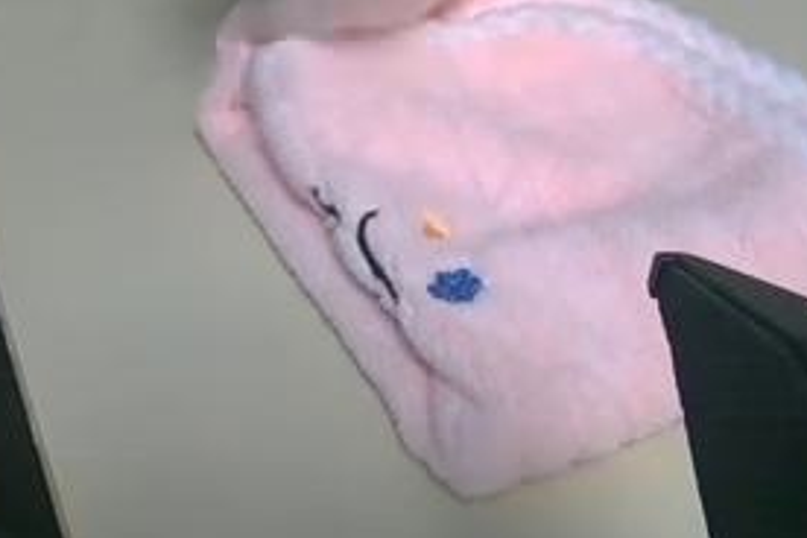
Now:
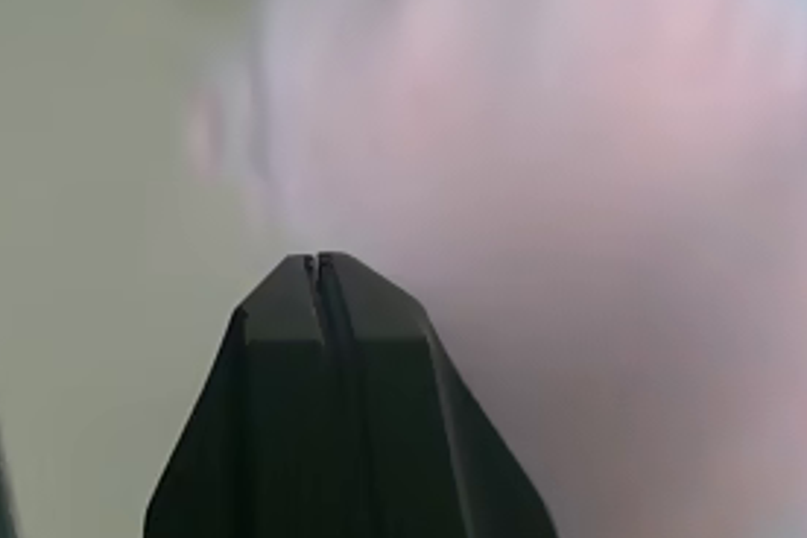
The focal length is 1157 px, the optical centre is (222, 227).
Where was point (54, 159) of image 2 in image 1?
[24, 136]
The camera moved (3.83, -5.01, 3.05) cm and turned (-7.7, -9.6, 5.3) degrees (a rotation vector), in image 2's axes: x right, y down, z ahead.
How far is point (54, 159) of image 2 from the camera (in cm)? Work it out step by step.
Match in image 1: (24, 136)
Lens distortion: small
Without the rotation = (24, 136) rotated by (7.7, 9.6, -5.3) degrees = (203, -11)
Disparity in y = -11 - 159 = -170 px
Pixels from centre = -11 - 227 = -238 px
Depth = (focal length * move down - pixels from centre * move ahead) / disparity = (1157 * (-5.01) - (-238) * 3.05) / (-170) = (-5796.57 - (-725.9)) / (-170) = -5070.67 / (-170) = 29.8 cm
